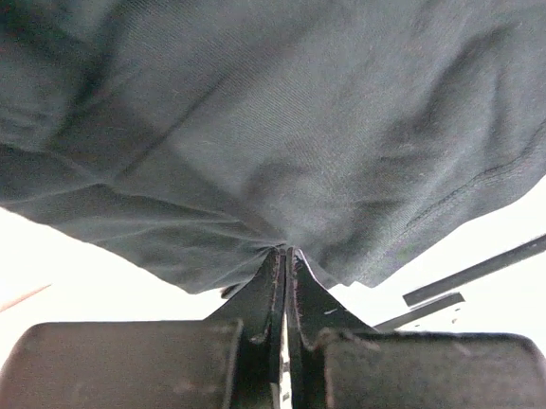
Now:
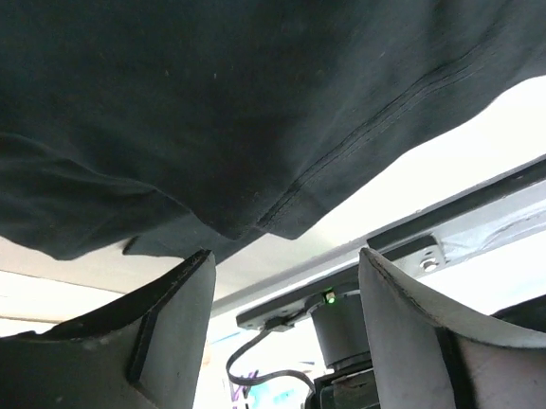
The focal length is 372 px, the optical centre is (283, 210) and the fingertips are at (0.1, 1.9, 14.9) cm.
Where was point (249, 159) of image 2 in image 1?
[366, 227]
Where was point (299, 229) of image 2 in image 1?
[378, 279]
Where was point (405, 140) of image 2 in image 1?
[464, 215]
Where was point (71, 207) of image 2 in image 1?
[217, 254]
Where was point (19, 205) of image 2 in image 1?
[177, 253]
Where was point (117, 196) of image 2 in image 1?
[251, 248]
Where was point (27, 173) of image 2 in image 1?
[191, 230]
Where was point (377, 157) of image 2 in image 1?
[443, 227]
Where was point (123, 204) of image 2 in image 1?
[255, 254]
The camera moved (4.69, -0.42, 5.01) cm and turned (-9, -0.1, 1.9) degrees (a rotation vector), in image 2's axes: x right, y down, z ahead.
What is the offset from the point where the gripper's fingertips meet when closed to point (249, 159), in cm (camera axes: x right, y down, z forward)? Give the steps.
In image 1: (366, 227)
Lens distortion: small
With the camera's turn undone = (366, 227) rotated by (9, 0.1, -1.9) degrees = (367, 166)
Parallax in x = 367 - 249 = 118 px
Pixels from centre = 367 - 283 = 84 px
Depth = (focal length × move right - pixels from centre × move ahead) / parallax = (372 × 4.69 - 84 × 5.01) / 118 = (1744.68 - 420.84) / 118 = 1323.84 / 118 = 11.2 cm
Right of the camera = (x - centre x) × depth / focal length = (249 - 283) × 11.2 / 372 = -1.0 cm
Down from the camera = (y - centre y) × depth / focal length = (159 - 210) × 11.2 / 372 = -1.5 cm
From the fingertips = (right, down, depth) - fingertips = (-1.0, -1.5, 11.2) - (0.1, 1.9, 14.9) = (-1.1, -3.4, -3.7) cm
Is that point where the fingertips would close? no
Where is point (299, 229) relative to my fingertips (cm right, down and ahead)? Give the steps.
In image 1: (378, 279)
Lens distortion: small
With the camera's turn undone = (378, 279) rotated by (9, 0.1, -1.9) degrees = (378, 217)
Parallax in x = 378 - 299 = 79 px
Pixels from centre = 378 - 283 = 95 px
Depth = (focal length × move right - pixels from centre × move ahead) / parallax = (372 × 4.69 - 95 × 5.01) / 79 = (1744.68 - 475.95) / 79 = 1268.73 / 79 = 16.1 cm
Right of the camera = (x - centre x) × depth / focal length = (299 - 283) × 16.1 / 372 = 0.7 cm
Down from the camera = (y - centre y) × depth / focal length = (229 - 210) × 16.1 / 372 = 0.8 cm
From the fingertips = (right, down, depth) - fingertips = (0.7, 0.8, 16.1) - (0.1, 1.9, 14.9) = (0.6, -1.1, 1.2) cm
Is that point where the fingertips would close? maybe
